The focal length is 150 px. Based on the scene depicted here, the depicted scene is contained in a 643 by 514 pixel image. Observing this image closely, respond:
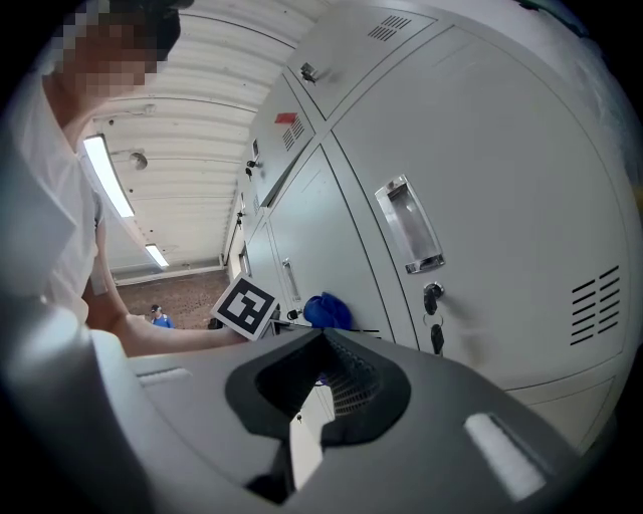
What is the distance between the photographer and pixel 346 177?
8.06 inches

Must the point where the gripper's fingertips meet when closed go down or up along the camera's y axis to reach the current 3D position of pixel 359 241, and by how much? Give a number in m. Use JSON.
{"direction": "up", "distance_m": 0.072}

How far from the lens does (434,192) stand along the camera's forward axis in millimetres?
125

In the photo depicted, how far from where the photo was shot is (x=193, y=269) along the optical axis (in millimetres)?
3545

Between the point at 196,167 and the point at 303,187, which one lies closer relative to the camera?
the point at 303,187

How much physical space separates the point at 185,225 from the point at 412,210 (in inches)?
141.11

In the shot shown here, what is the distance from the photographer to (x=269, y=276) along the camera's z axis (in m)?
0.47

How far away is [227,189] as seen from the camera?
2084mm

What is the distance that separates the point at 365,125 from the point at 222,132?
1952 millimetres

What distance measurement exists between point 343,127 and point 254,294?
0.28 meters

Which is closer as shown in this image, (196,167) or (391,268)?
(391,268)

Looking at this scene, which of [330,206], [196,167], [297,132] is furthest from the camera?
[196,167]

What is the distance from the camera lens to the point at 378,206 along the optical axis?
0.17m

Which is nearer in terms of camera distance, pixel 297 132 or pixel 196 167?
pixel 297 132

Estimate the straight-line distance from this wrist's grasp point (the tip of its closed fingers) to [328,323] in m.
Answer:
0.12

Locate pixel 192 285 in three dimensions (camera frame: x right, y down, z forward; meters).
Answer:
(-3.821, 0.882, 3.599)

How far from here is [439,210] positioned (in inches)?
4.90

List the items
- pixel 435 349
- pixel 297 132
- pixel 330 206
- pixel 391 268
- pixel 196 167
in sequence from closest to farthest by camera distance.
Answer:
pixel 435 349 < pixel 391 268 < pixel 330 206 < pixel 297 132 < pixel 196 167

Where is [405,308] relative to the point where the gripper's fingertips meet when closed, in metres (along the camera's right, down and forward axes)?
(0.104, 0.010, 0.055)

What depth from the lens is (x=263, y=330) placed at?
171 mm

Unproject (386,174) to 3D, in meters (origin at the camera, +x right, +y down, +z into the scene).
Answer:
(0.075, -0.097, 0.160)

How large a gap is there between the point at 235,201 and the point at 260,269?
2361 mm

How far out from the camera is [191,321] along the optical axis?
3.37m

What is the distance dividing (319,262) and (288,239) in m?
0.12

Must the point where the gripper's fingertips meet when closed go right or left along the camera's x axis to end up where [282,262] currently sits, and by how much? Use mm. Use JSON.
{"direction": "left", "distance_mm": 97}

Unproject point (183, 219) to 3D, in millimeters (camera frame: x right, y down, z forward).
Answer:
(-2561, -665, 2167)

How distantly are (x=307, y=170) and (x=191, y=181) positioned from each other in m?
2.40
